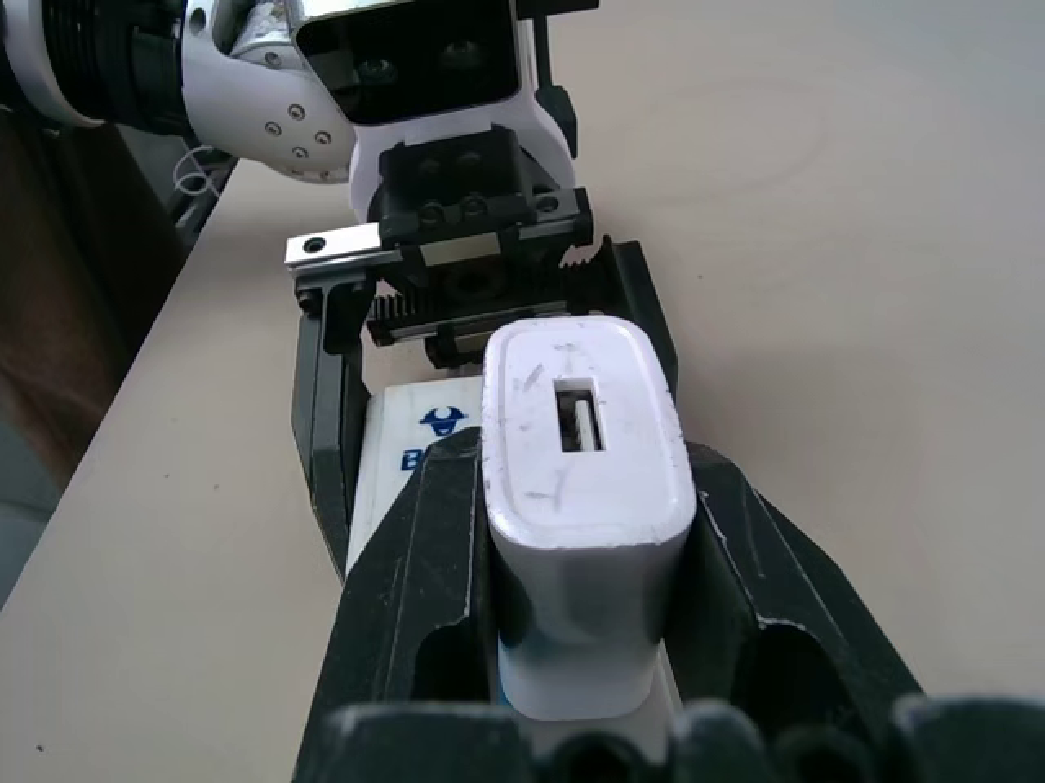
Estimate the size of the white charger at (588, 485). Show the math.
Actual span ≈ 5.7 cm
Endpoints: (575, 319), (608, 717)
Span in the image = √((608 − 575)² + (717 − 319)²) = 399 px
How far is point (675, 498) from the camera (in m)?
0.07
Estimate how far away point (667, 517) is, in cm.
6.8
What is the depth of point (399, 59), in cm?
13.6
